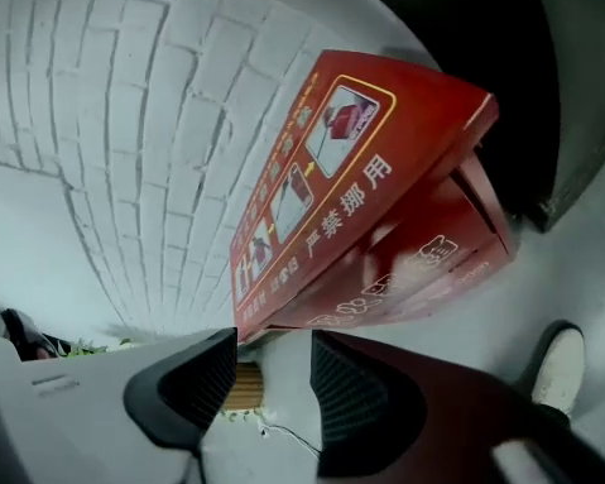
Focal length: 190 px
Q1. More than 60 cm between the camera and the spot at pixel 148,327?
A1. Yes.

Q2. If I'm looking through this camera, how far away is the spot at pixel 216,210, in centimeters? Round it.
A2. 38

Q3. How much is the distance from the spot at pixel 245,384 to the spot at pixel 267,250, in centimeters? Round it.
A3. 149

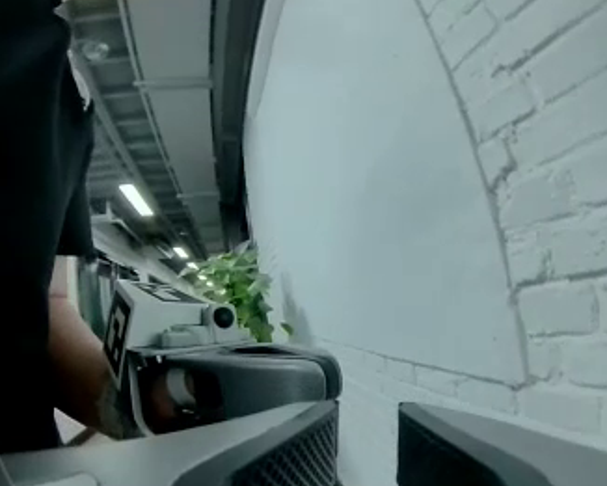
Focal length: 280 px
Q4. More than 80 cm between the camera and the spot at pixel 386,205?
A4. No.

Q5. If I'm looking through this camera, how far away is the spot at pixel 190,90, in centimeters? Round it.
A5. 231

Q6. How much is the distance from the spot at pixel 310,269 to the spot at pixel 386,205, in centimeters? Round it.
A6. 63

